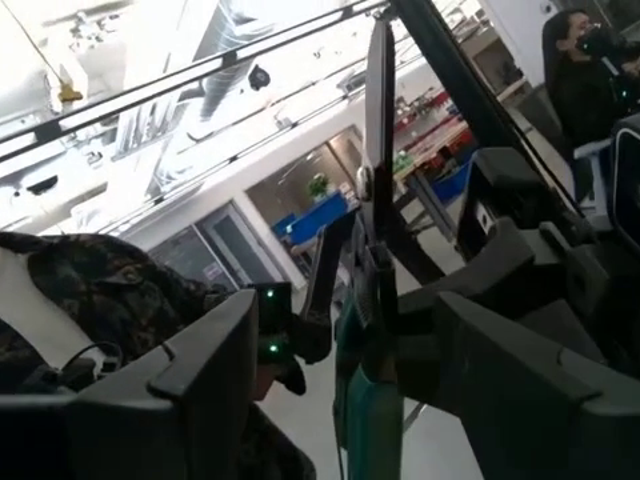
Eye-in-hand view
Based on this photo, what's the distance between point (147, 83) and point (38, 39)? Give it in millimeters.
666 mm
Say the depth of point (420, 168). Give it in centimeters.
446.5 cm
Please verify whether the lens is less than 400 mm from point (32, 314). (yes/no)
no
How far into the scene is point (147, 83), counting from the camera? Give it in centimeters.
267.1 cm
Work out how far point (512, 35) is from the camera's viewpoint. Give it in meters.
4.920 m
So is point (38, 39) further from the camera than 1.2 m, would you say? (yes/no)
yes
